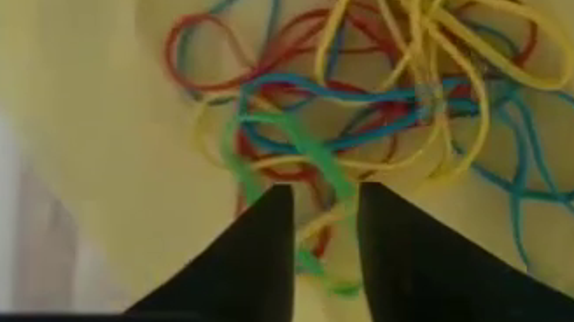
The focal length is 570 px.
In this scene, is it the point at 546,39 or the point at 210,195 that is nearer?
the point at 546,39

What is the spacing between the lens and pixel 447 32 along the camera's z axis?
16.3cm

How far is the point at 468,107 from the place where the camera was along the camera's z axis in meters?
0.170

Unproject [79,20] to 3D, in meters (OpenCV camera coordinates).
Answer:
(-0.074, -0.050, 0.198)

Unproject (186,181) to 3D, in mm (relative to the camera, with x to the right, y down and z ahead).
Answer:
(-37, 7, 209)

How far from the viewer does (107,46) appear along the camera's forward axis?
0.650 feet

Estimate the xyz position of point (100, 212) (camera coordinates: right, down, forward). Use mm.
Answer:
(-73, 20, 223)

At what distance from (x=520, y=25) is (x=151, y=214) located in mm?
144

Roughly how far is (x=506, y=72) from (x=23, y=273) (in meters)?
0.207

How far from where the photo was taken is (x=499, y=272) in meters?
0.073

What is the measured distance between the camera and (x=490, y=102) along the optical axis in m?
0.169

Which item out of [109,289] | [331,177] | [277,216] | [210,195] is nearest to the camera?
[277,216]

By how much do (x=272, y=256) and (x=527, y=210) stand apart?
131mm

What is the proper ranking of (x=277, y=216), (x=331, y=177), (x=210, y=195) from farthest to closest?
1. (x=210, y=195)
2. (x=331, y=177)
3. (x=277, y=216)

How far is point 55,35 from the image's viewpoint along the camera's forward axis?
0.202 m

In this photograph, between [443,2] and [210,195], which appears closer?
[443,2]

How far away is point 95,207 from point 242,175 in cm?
6.6

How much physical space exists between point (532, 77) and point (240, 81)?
0.090m

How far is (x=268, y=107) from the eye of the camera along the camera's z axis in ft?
0.604

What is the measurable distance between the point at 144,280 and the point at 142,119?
6.7cm

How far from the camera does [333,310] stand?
0.690ft

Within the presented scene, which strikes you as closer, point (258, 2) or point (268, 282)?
point (268, 282)

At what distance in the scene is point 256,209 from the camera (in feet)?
0.308
